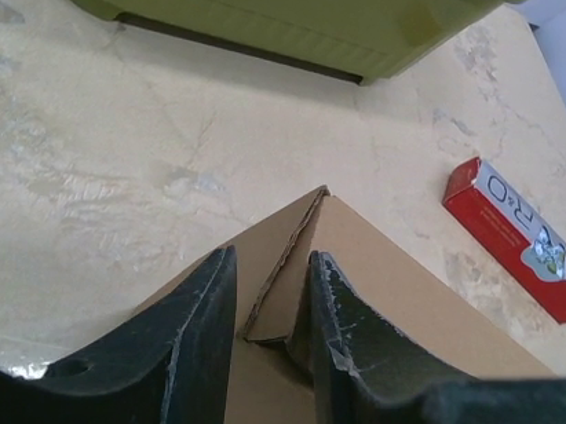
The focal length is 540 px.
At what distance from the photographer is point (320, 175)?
0.436 meters

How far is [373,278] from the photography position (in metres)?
0.169

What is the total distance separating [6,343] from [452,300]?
0.216 meters

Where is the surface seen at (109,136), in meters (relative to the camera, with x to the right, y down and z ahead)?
(-0.111, -0.048, 0.344)

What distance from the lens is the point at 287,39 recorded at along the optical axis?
41.3 cm

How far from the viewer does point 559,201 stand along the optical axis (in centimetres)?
64.8

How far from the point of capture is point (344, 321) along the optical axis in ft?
0.314

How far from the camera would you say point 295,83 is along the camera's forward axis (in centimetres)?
46.2

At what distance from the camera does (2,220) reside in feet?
0.953

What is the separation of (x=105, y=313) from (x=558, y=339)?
44.5cm

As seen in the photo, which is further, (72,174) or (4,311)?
(72,174)

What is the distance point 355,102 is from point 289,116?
0.290 feet

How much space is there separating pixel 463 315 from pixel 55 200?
9.18 inches

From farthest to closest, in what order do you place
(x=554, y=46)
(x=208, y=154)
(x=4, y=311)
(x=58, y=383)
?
(x=554, y=46) → (x=208, y=154) → (x=4, y=311) → (x=58, y=383)

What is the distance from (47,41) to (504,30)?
0.657 m

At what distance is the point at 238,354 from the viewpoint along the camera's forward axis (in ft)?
0.487

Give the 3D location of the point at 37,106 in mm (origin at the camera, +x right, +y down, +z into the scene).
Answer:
(-149, -64, 325)

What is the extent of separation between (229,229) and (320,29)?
16.9cm

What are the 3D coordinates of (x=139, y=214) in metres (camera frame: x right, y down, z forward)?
(-0.088, 0.001, 0.336)

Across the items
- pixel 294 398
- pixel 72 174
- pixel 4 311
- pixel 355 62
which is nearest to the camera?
pixel 294 398

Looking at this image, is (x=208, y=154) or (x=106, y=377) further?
(x=208, y=154)

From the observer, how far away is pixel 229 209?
0.374 metres

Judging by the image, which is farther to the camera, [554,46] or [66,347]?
[554,46]
